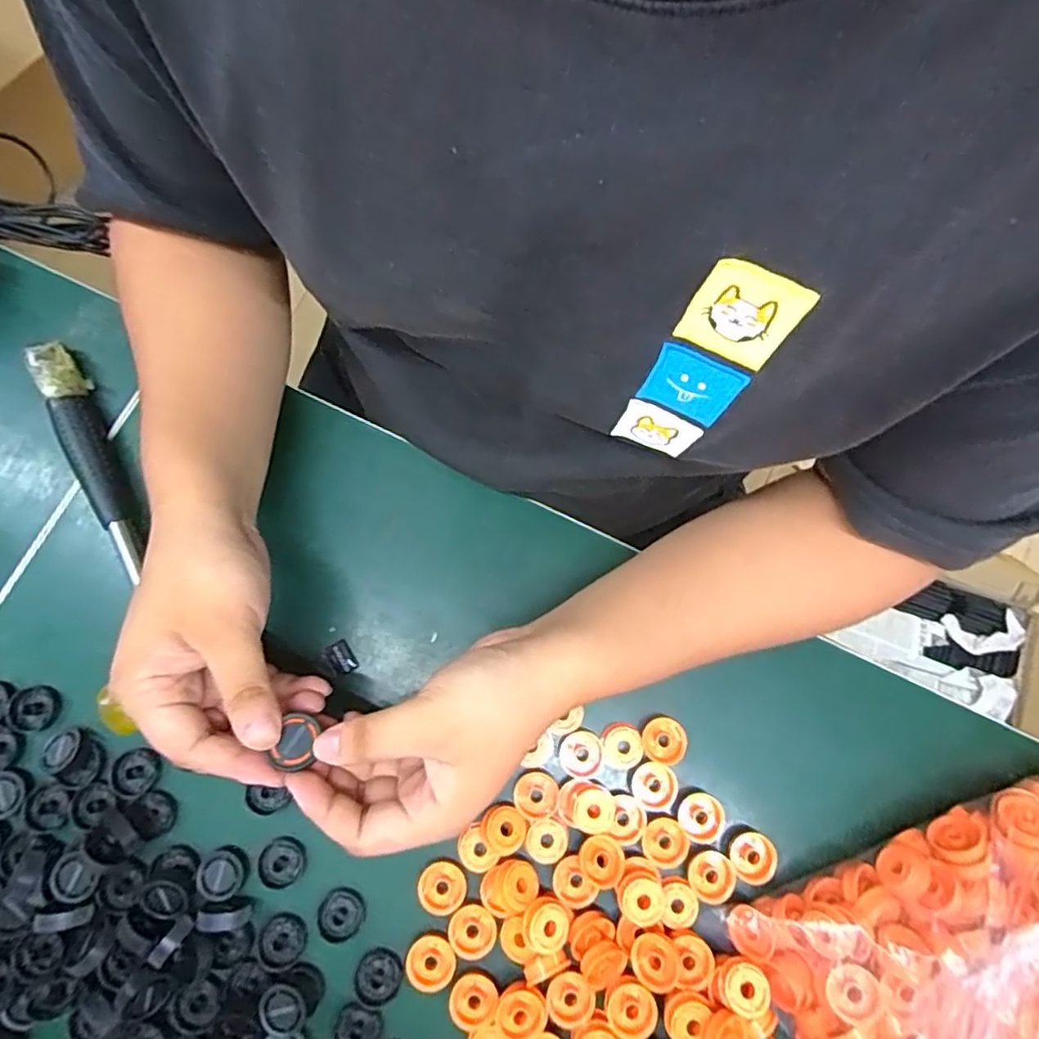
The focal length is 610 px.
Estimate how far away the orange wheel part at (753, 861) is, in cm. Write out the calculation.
Edges: (752, 831), (752, 886)
Physical size ≈ 3.1 cm
Size in the image = 886 - 831 = 55 px
Distance from the camera = focal length · physical size / size in the image = 610 · 3.1 / 55 = 34.4 cm
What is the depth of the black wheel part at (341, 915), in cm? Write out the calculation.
Edges: (341, 887), (341, 942)
Physical size ≈ 3.0 cm
Size in the image = 942 - 887 = 55 px
Distance from the camera = focal length · physical size / size in the image = 610 · 3.0 / 55 = 33.3 cm
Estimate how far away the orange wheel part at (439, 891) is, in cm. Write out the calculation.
Edges: (442, 859), (442, 917)
Physical size ≈ 3.2 cm
Size in the image = 917 - 859 = 58 px
Distance from the camera = focal length · physical size / size in the image = 610 · 3.2 / 58 = 33.7 cm
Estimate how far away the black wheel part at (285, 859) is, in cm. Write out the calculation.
Edges: (282, 837), (282, 888)
Physical size ≈ 2.9 cm
Size in the image = 888 - 837 = 51 px
Distance from the camera = focal length · physical size / size in the image = 610 · 2.9 / 51 = 34.7 cm
